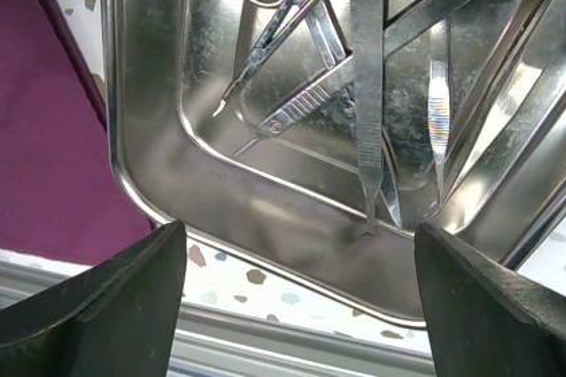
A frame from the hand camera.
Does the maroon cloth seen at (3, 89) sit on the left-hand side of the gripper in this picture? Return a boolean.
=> True
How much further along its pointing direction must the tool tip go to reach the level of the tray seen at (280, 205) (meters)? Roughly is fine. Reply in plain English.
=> The tray seen at (280, 205): 0.07 meters.
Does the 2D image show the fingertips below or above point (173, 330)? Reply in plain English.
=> In the 2D image, the fingertips are above point (173, 330).
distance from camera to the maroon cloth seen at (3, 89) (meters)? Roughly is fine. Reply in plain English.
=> Maybe 0.28 meters.
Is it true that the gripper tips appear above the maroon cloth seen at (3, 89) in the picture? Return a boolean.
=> False.
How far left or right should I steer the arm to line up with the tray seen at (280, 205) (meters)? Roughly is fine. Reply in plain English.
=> From here, 0.01 meters left.
